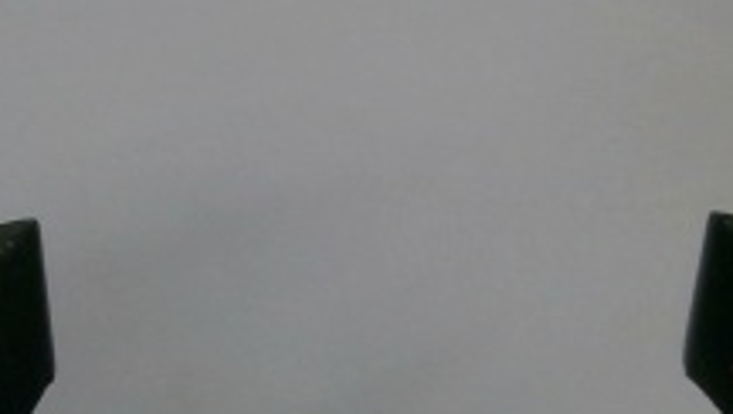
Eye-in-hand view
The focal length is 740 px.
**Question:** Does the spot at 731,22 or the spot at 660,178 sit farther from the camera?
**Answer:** spot at 731,22

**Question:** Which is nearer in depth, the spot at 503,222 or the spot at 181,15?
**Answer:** spot at 503,222

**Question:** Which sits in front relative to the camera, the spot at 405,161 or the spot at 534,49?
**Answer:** spot at 405,161

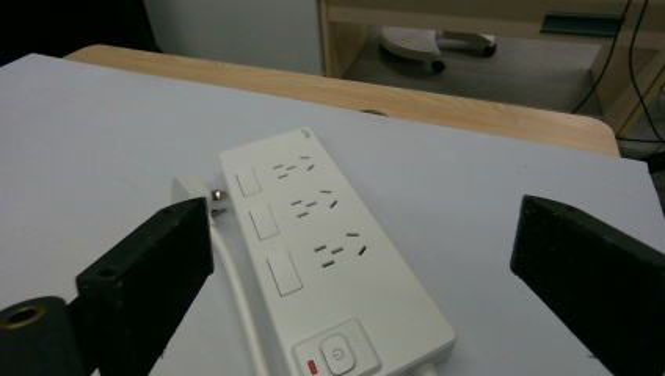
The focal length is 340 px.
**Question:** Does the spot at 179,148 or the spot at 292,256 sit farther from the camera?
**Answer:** spot at 179,148

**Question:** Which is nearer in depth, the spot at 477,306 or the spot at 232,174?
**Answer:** spot at 477,306

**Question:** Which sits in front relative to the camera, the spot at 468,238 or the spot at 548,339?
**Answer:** spot at 548,339

